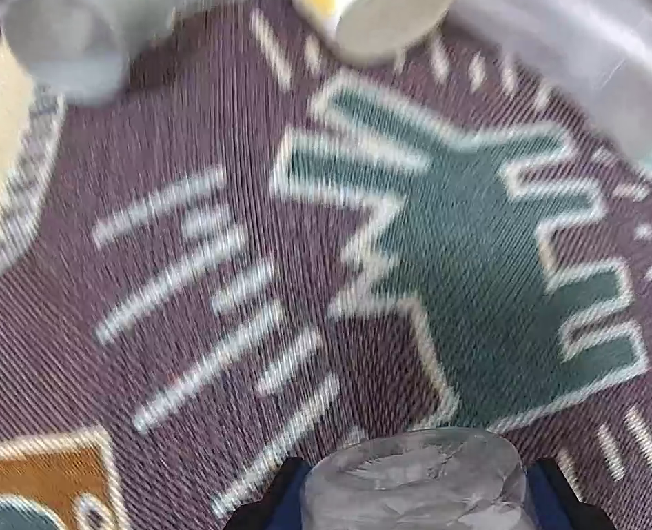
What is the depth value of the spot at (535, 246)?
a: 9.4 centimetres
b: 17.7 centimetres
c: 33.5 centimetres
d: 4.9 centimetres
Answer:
b
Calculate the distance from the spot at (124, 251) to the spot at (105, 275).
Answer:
1.3 centimetres
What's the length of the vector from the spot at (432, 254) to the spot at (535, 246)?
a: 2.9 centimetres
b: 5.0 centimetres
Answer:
b
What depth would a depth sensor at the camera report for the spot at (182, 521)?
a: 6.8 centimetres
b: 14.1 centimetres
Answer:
b
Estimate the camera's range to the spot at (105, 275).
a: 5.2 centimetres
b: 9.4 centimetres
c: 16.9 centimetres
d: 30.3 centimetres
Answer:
c
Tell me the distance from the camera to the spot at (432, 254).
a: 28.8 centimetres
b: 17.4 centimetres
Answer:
b
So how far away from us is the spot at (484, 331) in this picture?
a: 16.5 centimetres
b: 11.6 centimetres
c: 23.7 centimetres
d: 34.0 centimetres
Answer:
a
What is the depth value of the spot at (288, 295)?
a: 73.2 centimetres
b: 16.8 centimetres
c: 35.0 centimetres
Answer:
b
